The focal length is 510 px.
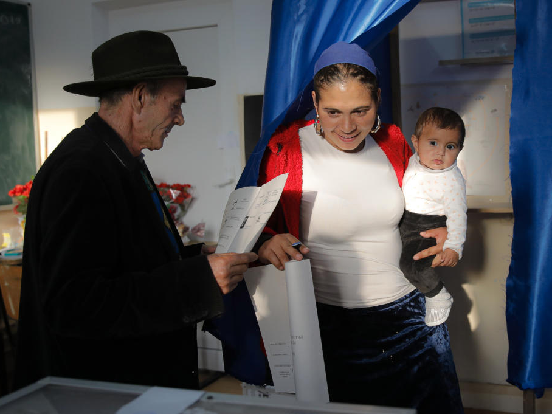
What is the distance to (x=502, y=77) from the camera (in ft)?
8.10

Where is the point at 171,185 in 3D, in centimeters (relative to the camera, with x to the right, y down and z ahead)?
(-67, -14, 329)

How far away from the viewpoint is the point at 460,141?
1.47 meters

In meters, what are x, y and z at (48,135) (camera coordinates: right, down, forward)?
(-1.72, -0.54, 3.85)

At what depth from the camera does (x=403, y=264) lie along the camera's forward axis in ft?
4.78

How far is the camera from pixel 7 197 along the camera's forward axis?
12.1ft

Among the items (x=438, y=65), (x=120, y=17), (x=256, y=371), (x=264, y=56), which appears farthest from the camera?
(x=120, y=17)

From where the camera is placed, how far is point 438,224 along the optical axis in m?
1.46

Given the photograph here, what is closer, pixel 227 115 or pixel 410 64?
pixel 410 64

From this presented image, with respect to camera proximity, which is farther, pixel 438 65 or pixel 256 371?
pixel 438 65

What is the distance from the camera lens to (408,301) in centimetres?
147

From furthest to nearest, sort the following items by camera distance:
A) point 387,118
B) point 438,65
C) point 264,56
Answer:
point 264,56 → point 438,65 → point 387,118

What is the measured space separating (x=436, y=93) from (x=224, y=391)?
6.65 feet

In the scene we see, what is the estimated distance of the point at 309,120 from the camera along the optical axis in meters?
1.56

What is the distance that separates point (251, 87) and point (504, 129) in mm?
1440

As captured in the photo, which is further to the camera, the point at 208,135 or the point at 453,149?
the point at 208,135

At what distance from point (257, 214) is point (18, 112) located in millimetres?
3231

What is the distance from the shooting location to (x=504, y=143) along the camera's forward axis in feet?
8.17

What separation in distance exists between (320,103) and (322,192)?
24 centimetres

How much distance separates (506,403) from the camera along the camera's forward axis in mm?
2566

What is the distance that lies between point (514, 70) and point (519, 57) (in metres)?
0.04

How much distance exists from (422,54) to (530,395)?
1.66 m

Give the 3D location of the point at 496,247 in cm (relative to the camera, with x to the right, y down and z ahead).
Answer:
(110, 20, 253)
